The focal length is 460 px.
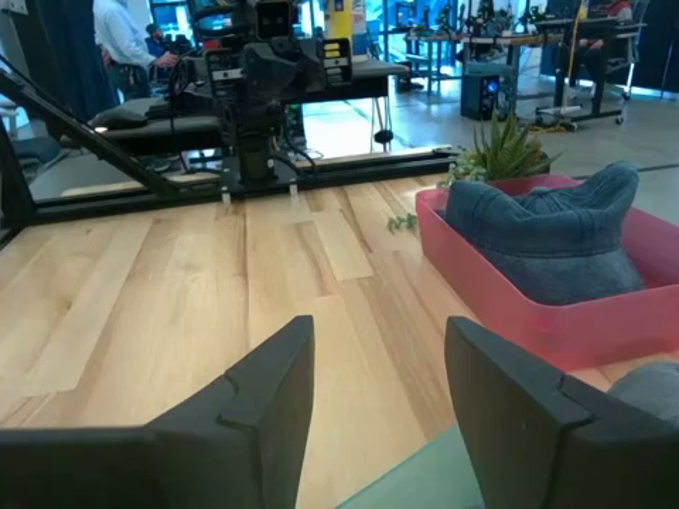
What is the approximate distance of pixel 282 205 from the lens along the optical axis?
0.697 meters

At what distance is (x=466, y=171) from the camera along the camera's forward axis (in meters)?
0.572

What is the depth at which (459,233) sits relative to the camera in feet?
1.422

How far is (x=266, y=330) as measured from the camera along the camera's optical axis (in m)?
0.415

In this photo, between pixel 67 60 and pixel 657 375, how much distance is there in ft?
15.602

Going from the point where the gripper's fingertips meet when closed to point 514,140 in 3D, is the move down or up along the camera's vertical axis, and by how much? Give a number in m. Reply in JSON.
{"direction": "up", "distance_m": 0.153}

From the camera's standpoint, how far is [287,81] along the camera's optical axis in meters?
0.534

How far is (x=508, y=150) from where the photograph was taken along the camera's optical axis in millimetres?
539

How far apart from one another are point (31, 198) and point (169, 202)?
19.9 centimetres

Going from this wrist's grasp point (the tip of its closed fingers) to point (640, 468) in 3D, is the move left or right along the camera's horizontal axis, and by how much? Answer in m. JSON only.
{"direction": "right", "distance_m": 0.020}

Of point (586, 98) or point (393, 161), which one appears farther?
point (586, 98)

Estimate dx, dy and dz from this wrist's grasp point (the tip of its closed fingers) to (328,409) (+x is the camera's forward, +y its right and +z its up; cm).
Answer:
(21.3, -1.9, -9.0)

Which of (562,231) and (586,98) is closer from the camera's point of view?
(562,231)

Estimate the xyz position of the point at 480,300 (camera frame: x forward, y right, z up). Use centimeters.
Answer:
(39.7, 12.2, -4.0)

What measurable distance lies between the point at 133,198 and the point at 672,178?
3.247 m

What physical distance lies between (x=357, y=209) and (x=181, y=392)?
383 millimetres

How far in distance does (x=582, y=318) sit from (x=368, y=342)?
0.164 meters

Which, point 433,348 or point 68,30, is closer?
point 433,348

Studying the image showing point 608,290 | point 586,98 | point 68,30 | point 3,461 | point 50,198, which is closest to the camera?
point 3,461

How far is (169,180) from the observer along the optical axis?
73.4 cm

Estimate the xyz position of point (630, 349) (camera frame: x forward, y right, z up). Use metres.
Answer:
(0.341, 0.219, -0.072)

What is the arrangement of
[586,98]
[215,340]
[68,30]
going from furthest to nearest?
[586,98] → [68,30] → [215,340]

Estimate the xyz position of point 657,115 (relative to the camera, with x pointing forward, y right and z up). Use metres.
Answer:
(4.259, 2.993, 1.312)

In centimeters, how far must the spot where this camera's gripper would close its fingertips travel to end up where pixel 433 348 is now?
27.8

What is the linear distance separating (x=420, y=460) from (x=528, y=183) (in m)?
0.416

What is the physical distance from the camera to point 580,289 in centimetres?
36.1

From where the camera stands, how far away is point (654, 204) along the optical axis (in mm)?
2522
